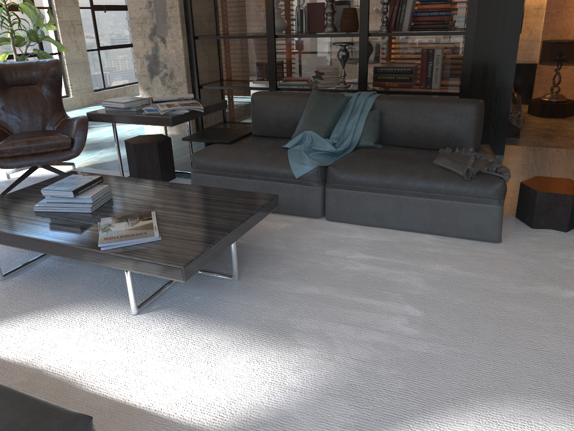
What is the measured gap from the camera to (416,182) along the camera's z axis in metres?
2.84

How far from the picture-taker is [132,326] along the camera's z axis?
6.96 ft

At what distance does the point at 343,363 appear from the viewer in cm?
186

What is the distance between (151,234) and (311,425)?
1083 mm

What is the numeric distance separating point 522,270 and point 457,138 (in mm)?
1034

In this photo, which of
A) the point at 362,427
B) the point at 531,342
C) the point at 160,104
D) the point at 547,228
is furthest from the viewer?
the point at 160,104

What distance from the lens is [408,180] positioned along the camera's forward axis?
2853 mm

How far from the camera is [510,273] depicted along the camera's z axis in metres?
2.45

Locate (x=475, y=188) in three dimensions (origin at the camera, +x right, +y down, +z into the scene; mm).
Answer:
(1028, -146, 2718)

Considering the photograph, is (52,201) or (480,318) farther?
(52,201)

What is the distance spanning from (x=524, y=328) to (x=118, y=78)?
811cm

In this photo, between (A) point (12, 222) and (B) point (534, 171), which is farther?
(B) point (534, 171)

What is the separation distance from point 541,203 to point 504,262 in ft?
1.85

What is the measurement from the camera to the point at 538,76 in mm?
9018

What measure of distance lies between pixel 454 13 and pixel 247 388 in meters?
4.30

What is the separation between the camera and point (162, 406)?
66.2 inches

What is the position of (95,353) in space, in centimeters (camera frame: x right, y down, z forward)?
(-75, 54, 196)

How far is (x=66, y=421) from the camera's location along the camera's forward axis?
115cm

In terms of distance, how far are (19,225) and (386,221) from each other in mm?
1972

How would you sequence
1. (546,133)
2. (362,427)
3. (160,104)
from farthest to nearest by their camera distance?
(546,133) → (160,104) → (362,427)

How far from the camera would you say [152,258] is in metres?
2.02

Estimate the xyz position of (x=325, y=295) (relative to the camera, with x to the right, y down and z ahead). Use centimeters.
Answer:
(18, 37, 231)

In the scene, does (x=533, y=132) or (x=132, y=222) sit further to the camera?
(x=533, y=132)
